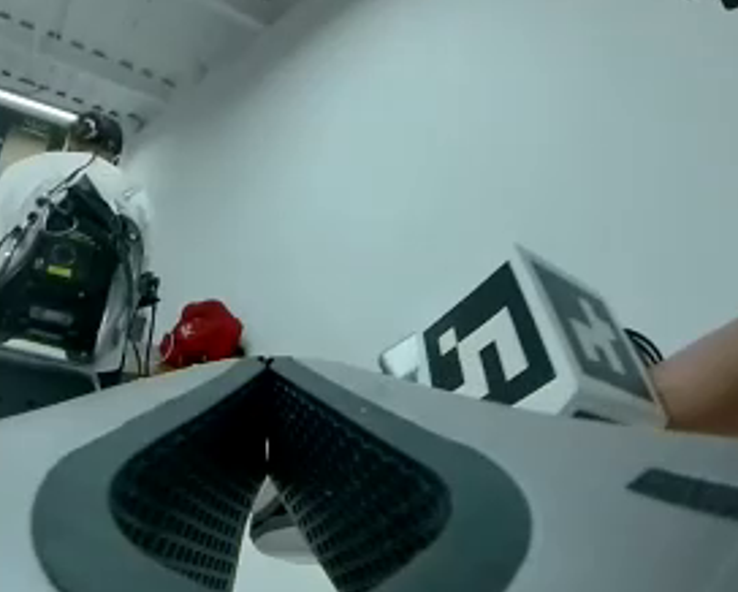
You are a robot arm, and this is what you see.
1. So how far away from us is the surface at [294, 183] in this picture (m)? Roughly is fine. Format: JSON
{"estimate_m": 1.6}
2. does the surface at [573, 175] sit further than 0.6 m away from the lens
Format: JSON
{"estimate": true}
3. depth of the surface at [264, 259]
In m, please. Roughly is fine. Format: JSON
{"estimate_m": 1.7}
